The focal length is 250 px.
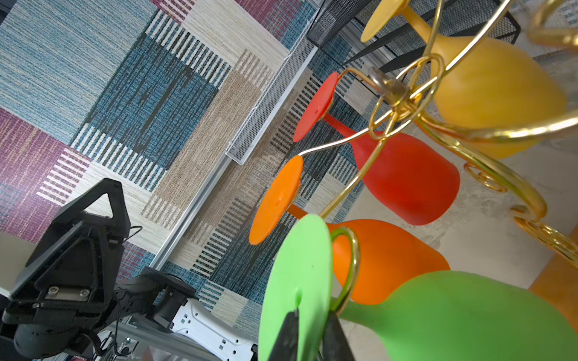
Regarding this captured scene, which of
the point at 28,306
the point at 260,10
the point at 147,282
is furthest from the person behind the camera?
the point at 260,10

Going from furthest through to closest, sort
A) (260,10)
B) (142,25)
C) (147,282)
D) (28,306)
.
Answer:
(260,10) → (142,25) → (147,282) → (28,306)

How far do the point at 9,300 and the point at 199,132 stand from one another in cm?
55.8

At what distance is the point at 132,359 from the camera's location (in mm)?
892

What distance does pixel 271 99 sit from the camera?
0.73 metres

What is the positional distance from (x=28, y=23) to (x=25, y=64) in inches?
3.37

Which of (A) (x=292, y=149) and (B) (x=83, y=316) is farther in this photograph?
(A) (x=292, y=149)

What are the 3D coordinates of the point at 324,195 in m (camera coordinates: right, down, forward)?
(0.121, 0.046, 0.840)

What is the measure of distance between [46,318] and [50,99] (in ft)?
2.06

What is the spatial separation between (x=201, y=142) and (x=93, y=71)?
0.942ft

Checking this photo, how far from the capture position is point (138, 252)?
0.75 meters

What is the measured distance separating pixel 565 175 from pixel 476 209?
0.12m

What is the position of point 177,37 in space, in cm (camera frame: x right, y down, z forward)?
(-28.8, -35.2, 69.7)

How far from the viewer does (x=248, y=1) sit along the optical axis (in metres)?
0.72

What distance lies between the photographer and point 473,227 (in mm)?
400

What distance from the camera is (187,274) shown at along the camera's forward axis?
79.2cm

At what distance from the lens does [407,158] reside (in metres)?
0.25

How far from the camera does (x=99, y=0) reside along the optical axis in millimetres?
654

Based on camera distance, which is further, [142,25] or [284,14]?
[284,14]

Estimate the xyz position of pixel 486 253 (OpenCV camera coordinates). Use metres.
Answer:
(0.302, 0.105, 0.362)

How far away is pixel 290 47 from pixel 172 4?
316mm

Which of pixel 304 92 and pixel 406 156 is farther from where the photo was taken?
pixel 304 92

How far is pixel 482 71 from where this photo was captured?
196 mm
